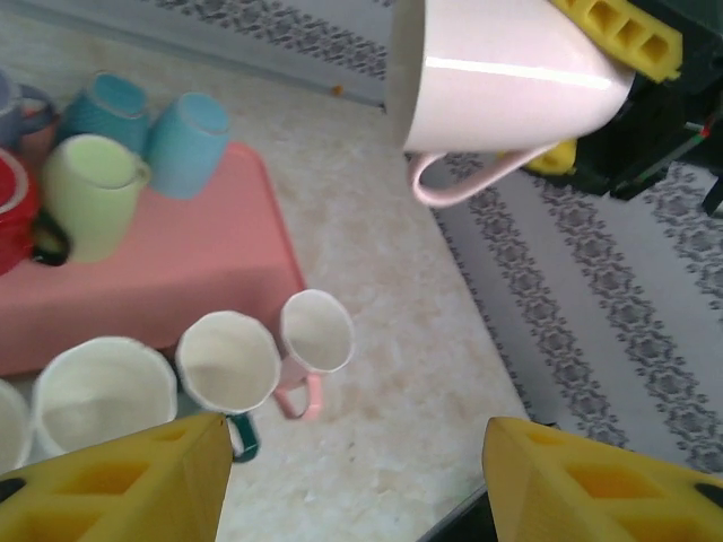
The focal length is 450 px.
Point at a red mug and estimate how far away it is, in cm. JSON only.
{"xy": [24, 219], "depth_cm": 33.4}
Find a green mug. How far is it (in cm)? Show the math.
Location: (94, 180)
Opposite edges: (67, 235), (114, 141)
Apparent size = sqrt((114 - 67)^2 + (235 - 141)^2) = 105 px
Physical size ≈ 8.9 cm
Distance from the camera = focal length * physical size / apparent size = 450 * 8.9 / 105 = 38.1 cm
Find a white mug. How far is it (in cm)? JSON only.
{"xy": [106, 390], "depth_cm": 36.1}
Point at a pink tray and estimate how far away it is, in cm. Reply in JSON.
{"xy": [209, 253], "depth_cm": 51.2}
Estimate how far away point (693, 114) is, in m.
0.197
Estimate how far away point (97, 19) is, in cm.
57.0
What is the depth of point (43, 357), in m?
0.365
